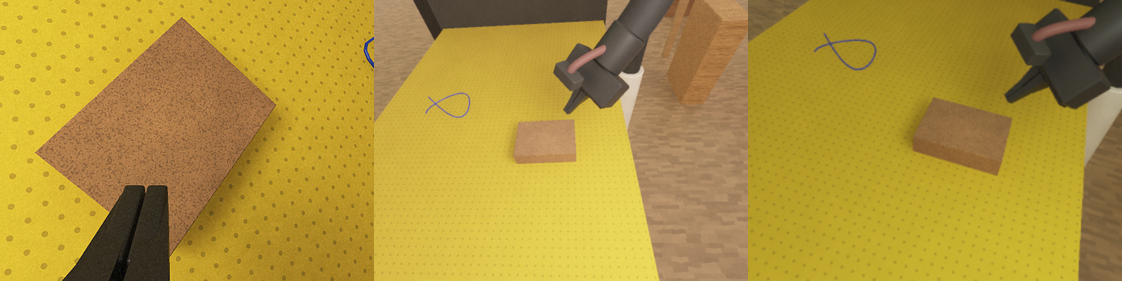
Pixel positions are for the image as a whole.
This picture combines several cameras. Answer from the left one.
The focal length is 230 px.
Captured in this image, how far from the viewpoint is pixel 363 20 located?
1.021 ft

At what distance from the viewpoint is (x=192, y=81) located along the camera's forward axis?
0.182 metres

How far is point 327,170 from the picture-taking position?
0.248 meters

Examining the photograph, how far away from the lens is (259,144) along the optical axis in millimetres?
232

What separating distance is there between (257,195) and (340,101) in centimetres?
16.0

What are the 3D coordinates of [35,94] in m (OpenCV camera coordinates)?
(-0.120, -0.036, 0.186)

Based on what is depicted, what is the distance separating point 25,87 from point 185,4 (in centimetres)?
16.9

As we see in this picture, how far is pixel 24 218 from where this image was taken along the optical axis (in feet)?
0.551

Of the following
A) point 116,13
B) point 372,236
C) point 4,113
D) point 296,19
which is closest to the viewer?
point 4,113

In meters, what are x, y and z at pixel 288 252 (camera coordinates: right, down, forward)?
(0.096, 0.106, 0.217)

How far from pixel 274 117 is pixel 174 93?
12.2 centimetres

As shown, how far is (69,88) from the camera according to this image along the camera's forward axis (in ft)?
0.635

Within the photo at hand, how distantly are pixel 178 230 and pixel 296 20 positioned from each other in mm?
274

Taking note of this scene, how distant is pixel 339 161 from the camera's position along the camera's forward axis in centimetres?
25.4

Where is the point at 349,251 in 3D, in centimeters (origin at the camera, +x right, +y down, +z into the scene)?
(16.6, 11.4, 23.5)

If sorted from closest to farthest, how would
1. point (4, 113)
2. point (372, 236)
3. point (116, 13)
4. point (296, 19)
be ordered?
point (4, 113)
point (116, 13)
point (372, 236)
point (296, 19)

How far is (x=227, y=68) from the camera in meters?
0.193

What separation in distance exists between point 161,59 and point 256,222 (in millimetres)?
165

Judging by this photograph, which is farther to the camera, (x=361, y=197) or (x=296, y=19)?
(x=296, y=19)

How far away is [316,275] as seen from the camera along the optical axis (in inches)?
8.68

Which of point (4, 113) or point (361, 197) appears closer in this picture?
point (4, 113)

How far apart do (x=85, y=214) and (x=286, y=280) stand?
0.613 ft

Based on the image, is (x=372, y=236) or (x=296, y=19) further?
(x=296, y=19)
